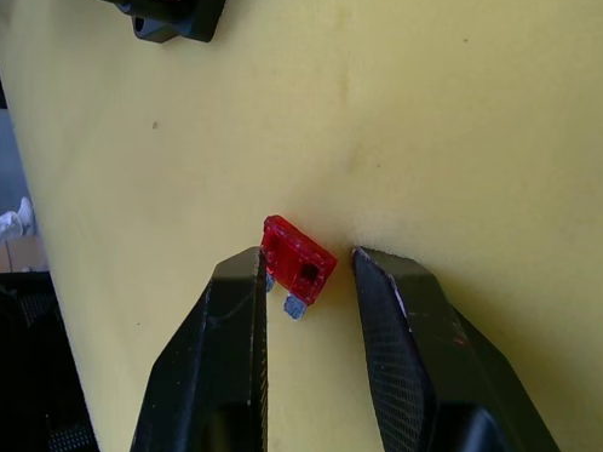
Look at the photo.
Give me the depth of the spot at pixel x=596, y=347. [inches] 3 inches.
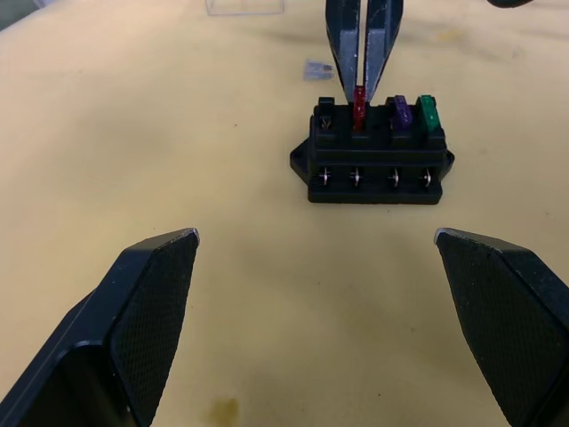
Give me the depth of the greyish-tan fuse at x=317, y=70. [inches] 9 inches.
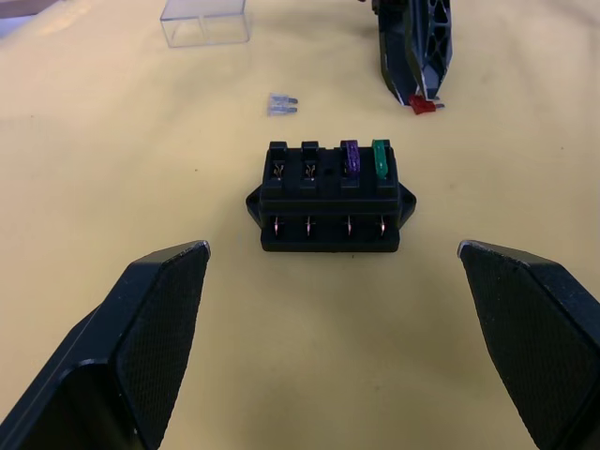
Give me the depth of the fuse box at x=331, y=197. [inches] 6 inches.
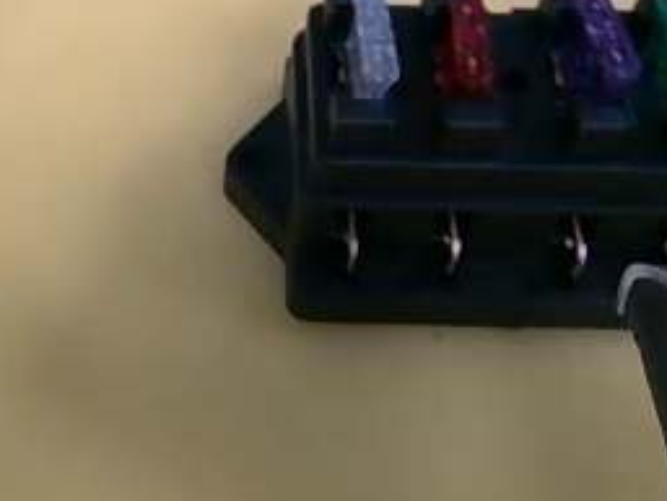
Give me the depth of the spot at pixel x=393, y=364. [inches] 6 inches.
